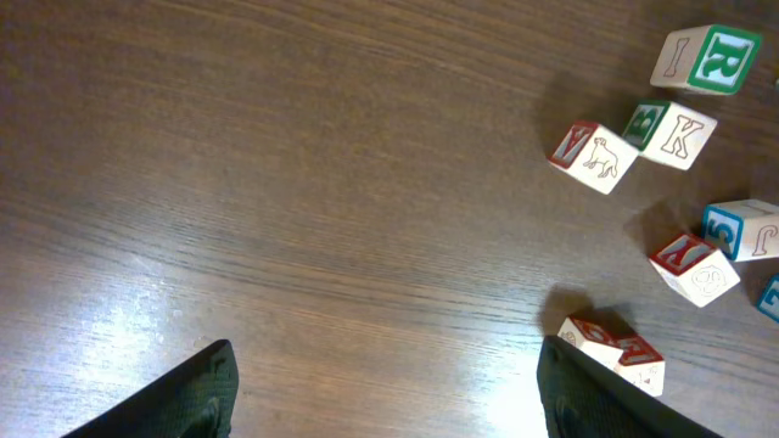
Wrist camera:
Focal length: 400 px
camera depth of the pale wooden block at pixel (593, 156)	220 millimetres
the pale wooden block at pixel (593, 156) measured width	40 millimetres
